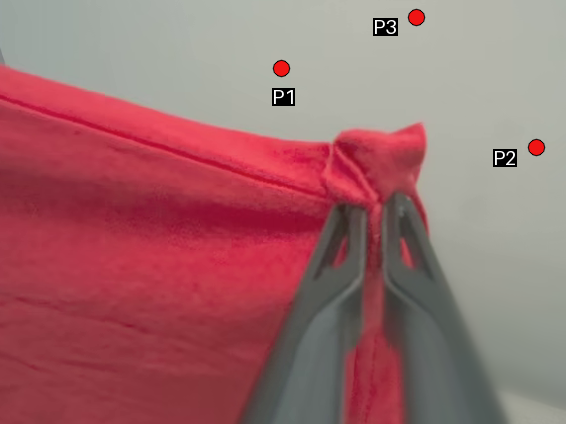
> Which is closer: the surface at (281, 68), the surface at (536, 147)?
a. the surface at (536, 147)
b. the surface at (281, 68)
a
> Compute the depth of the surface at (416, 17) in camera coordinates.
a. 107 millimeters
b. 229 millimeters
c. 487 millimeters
c
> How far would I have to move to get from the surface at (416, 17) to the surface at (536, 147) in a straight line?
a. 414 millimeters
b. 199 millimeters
b
